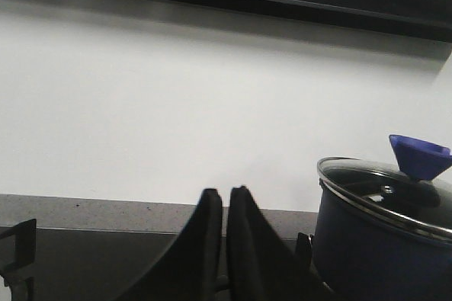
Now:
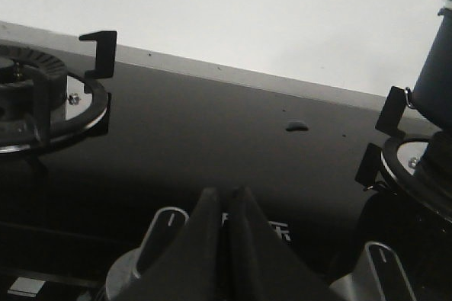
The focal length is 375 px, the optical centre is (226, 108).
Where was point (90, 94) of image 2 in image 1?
[9, 290]
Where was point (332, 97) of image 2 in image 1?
hidden
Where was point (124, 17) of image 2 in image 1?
[49, 172]
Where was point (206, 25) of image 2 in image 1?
[133, 169]
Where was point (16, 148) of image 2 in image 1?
out of view
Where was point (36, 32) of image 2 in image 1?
out of view
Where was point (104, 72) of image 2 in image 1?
[24, 262]
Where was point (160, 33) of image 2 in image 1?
[87, 181]
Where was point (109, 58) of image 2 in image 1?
[29, 244]
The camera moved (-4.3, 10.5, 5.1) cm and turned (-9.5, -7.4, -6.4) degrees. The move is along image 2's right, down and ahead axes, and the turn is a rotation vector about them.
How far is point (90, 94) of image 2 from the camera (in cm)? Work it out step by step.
Same point in image 1: (9, 290)
Lens distortion: small
Without the rotation = (9, 290) rotated by (9.5, 7.4, 6.4) degrees = (66, 190)
Disparity in y = 190 - 94 = 96 px
Pixels from centre = 190 - 108 = 82 px
Depth = (focal length * move down - pixels from centre * move ahead) / disparity = (375 * 10.5 - 82 * 5.1) / 96 = (3937.5 - 418.2) / 96 = 3519.3 / 96 = 36.7 cm
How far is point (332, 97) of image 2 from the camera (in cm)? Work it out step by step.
Same point in image 1: hidden, so can't triangulate
Estimated depth: about 53.0 cm
